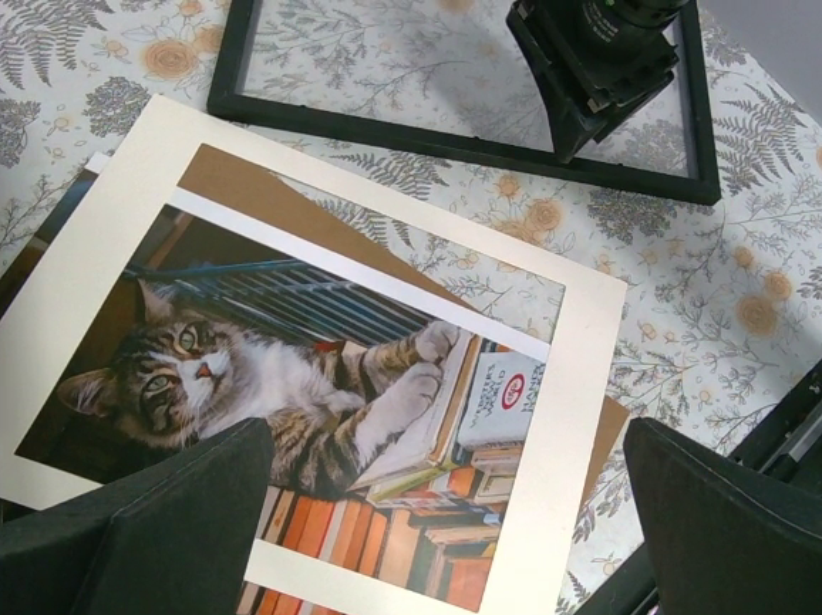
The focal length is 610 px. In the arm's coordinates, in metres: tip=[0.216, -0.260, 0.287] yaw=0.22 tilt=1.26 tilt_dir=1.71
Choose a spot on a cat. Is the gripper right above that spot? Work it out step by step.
Cat: at (199, 375)
Spot straight below the gripper: (364, 526)
Offset right in the image ≈ -0.115 m
Offset up in the image ≈ 0.095 m
Image right, in the arm's axes = (cos(yaw), sin(yaw)) = (cos(0.22), sin(0.22)) = (0.976, 0.218)
Image up, in the arm's axes = (-sin(yaw), cos(yaw)) = (-0.218, 0.976)
Move = offset right · image right + offset up · image up = -0.115 · (0.976, 0.218) + 0.095 · (-0.218, 0.976) = (-0.133, 0.068) m
Goal = tip + move = (0.216, -0.260) + (-0.133, 0.068) = (0.083, -0.192) m
Length of the move = √((-0.133)² + 0.068²) = 0.149 m
Lined up (within 0.02 m)? 0.149 ≥ 0.02, so no
